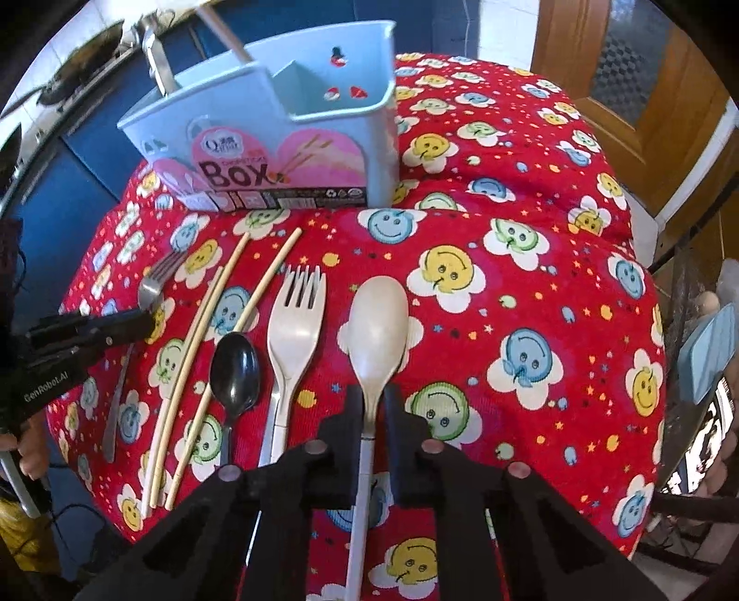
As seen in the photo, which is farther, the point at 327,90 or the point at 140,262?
the point at 140,262

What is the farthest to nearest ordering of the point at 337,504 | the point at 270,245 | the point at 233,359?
the point at 270,245
the point at 233,359
the point at 337,504

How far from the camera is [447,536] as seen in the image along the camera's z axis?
0.047m

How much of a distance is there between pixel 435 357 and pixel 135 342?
209 millimetres

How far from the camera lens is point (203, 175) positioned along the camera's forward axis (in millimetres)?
148

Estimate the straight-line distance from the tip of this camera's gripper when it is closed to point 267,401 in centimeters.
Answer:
5.2

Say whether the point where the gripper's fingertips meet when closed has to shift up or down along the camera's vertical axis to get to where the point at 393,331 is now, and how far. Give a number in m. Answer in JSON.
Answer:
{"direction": "up", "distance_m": 0.032}

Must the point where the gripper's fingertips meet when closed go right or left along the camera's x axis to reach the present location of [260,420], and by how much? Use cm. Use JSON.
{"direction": "left", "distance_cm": 5.5}

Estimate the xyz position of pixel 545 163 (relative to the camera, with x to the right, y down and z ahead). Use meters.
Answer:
(0.135, -0.122, 0.163)

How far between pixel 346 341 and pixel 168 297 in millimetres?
136

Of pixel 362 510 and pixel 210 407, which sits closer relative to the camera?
pixel 362 510

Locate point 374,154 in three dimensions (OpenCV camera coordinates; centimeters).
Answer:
(0.2, -8.9, 13.3)

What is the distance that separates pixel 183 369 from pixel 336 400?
93 mm

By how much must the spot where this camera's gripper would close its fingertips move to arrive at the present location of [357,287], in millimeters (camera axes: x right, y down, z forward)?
(-8, -54, 15)

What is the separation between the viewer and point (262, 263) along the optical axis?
0.156 metres

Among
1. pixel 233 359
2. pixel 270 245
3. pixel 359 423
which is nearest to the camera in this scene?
pixel 359 423

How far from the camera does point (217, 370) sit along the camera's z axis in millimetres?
127

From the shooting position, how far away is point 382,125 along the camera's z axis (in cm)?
11.8

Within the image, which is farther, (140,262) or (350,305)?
(140,262)

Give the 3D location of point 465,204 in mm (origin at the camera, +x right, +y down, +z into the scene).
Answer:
(65, -79, 173)

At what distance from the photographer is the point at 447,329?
131mm

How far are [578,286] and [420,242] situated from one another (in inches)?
3.79

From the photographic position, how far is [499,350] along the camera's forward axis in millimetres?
124

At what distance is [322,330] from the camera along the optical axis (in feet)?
0.456

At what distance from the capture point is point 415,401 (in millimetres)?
121

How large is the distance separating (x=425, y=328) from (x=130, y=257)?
0.868 feet
